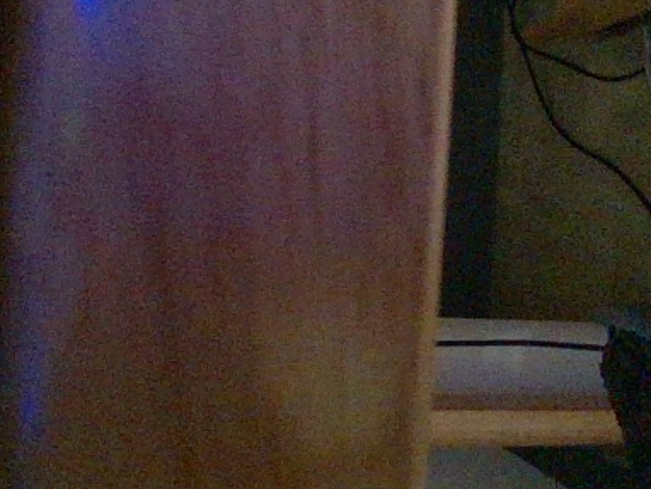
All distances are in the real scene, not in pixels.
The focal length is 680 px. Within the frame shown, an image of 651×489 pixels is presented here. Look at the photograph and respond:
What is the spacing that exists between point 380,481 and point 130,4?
5.3 centimetres

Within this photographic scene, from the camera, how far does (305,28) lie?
65 millimetres

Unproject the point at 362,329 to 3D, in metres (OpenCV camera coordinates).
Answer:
(0.004, 0.008, 0.069)

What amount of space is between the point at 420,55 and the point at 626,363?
2.28 inches

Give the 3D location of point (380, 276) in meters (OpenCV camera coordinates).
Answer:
(0.005, 0.003, 0.069)

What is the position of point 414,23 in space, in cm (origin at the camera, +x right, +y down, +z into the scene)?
(0.9, -2.2, 6.8)

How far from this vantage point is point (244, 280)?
6.7 cm

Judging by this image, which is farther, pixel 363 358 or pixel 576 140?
pixel 576 140

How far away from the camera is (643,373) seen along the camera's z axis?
95 mm

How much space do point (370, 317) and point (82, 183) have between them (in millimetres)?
31

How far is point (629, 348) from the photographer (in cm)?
10.0

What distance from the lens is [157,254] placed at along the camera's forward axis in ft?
0.213

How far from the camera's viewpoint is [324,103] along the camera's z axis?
0.066 m

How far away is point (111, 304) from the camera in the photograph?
0.214 feet

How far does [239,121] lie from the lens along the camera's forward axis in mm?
65

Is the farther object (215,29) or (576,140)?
(576,140)

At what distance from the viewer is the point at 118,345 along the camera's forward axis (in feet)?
0.215

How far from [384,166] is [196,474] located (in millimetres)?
36

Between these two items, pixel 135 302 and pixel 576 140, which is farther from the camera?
pixel 576 140

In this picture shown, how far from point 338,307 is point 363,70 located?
2.4 cm
